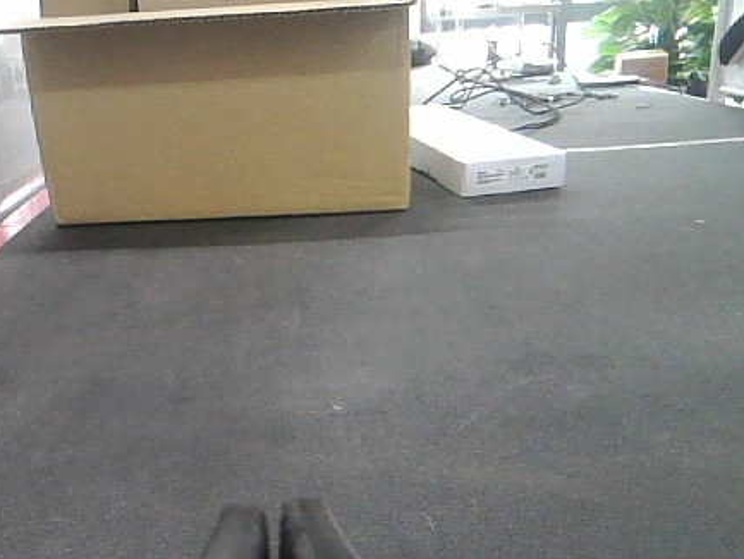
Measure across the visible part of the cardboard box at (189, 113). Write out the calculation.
Physical size ≈ 45.5 cm
Opposite edges: (37, 120), (408, 103)
Size in pixels = √((408 − 37)² + (120 − 103)²) = 371 px
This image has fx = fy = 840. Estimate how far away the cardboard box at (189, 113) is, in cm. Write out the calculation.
Distance from the camera = focal length × physical size ÷ size in pixels = 840 × 45.5 ÷ 371 = 103.0 cm
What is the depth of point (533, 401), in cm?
55.5
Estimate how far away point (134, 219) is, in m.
1.100
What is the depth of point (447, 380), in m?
0.591
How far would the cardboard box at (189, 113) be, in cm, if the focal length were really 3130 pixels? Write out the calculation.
Distance from the camera = focal length × physical size ÷ size in pixels = 3130 × 45.5 ÷ 371 = 383.9 cm
